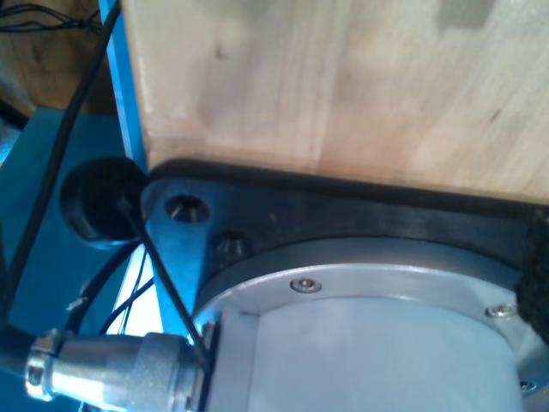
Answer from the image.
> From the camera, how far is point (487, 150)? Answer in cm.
Around 11.4 centimeters
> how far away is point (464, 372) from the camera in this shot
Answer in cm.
Around 13.1 centimeters
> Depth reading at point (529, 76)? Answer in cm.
Around 10.0 centimeters
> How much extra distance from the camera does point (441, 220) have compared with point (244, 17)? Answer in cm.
Around 2.8 centimeters
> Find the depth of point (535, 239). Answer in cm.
Around 12.5 centimeters
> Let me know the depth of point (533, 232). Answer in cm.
Around 12.5 centimeters
